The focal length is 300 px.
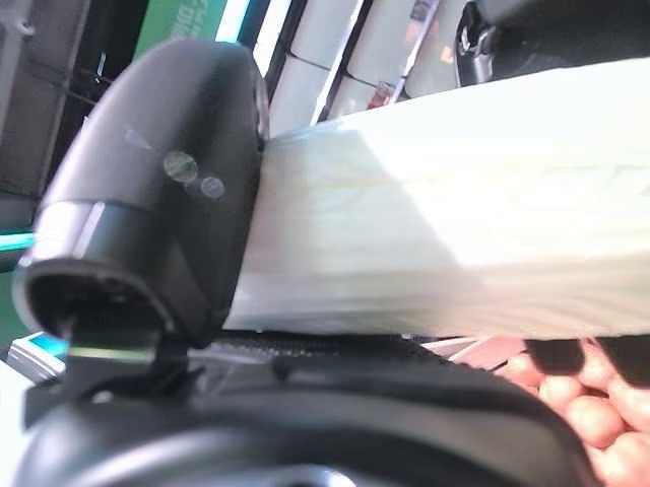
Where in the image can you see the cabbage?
(457, 204)

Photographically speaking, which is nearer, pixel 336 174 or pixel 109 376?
pixel 109 376

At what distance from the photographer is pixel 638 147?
0.219 ft

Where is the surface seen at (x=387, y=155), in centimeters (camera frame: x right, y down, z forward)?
(2.3, -2.3, 7.9)

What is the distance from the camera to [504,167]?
73 millimetres

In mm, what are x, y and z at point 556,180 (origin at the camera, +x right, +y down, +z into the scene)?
(60, -15, 71)

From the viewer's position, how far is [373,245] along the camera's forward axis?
0.077m

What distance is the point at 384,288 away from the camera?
78 millimetres

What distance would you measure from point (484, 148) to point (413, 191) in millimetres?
20

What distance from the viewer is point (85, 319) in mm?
56

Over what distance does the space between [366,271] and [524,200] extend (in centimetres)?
4.0

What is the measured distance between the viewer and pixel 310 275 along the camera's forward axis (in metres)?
0.081

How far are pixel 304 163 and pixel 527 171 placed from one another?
54 millimetres

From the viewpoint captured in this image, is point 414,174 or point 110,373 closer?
point 110,373

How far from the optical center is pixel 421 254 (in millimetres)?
75

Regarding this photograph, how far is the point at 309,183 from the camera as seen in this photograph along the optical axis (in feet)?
0.265

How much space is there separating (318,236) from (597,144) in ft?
0.223

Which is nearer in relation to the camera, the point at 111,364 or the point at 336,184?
the point at 111,364
